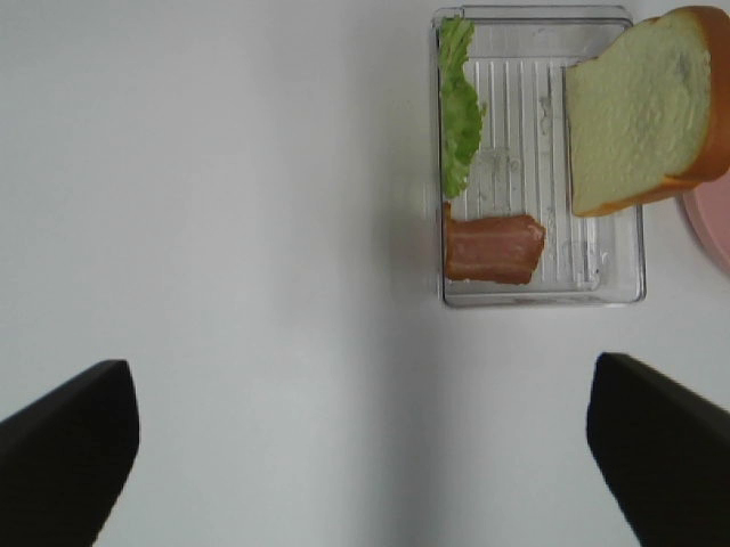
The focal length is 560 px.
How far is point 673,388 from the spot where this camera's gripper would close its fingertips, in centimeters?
5.9

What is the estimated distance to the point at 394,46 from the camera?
41.4cm

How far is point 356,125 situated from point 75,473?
341 millimetres

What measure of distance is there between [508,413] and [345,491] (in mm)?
127

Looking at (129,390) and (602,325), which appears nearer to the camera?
(129,390)

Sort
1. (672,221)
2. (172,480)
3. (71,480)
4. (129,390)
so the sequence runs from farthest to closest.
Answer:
(672,221) > (172,480) > (129,390) > (71,480)

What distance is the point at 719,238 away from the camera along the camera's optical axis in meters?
0.397

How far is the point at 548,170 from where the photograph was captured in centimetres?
41.6

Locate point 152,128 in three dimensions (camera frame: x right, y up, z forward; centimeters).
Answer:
(-14.9, 8.5, 40.1)

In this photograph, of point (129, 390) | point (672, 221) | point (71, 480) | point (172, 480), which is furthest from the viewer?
point (672, 221)

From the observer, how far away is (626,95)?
1.139 ft

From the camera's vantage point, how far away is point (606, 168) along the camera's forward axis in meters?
0.368

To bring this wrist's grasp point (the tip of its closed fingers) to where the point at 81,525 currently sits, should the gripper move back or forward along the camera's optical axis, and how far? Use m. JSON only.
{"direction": "back", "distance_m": 0.022}

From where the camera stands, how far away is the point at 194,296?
396 millimetres

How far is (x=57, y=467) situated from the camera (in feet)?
0.299

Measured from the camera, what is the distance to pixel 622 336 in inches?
16.23

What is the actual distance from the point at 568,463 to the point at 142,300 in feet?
1.057

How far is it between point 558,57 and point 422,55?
10.1cm

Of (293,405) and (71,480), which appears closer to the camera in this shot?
(71,480)

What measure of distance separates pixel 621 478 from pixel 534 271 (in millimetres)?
305

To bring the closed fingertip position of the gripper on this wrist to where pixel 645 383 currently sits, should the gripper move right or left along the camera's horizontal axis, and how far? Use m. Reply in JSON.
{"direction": "right", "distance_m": 0.051}

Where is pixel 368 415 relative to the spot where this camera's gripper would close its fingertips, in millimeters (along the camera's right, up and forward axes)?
(4, -86, 277)

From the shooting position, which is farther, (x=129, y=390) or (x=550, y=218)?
(x=550, y=218)

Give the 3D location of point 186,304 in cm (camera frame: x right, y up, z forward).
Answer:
(-12.3, -3.9, 39.5)

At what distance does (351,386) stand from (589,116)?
0.817ft

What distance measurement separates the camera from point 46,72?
0.400m

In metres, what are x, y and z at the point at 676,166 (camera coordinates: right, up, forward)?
(0.169, 0.044, 0.306)
